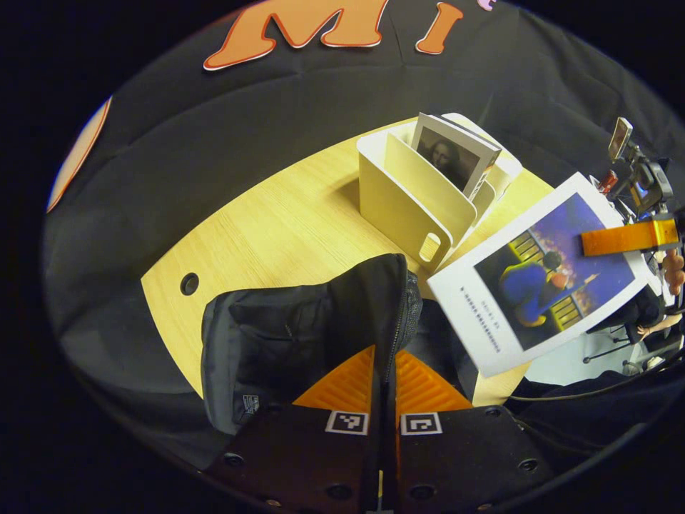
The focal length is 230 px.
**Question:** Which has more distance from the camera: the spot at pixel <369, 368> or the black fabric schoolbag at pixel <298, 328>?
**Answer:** The black fabric schoolbag at pixel <298, 328> is farther.

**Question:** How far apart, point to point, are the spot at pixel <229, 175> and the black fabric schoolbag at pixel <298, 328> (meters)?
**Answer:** 0.419 meters

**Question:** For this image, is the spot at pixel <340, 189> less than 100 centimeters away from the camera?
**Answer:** yes

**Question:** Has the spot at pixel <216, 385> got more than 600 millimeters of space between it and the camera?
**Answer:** no

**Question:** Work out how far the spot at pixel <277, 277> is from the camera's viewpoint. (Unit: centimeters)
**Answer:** Roughly 44.6 centimeters from the viewpoint.

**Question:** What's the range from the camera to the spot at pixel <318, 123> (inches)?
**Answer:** Close to 19.6 inches.

